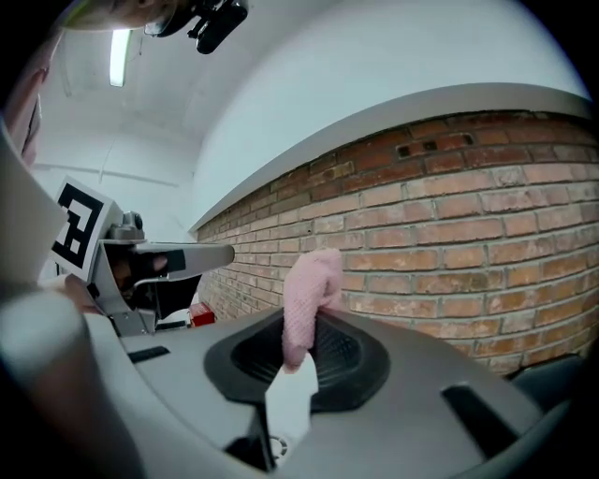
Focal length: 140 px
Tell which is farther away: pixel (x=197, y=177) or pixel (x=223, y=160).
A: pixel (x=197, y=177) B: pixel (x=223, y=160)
A
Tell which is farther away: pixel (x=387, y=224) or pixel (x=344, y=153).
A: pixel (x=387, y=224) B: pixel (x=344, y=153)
B
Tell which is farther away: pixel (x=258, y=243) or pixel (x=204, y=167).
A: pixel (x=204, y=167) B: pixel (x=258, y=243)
A
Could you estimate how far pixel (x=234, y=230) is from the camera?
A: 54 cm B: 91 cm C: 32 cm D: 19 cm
B
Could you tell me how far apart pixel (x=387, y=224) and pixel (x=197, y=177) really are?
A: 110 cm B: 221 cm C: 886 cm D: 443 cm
B
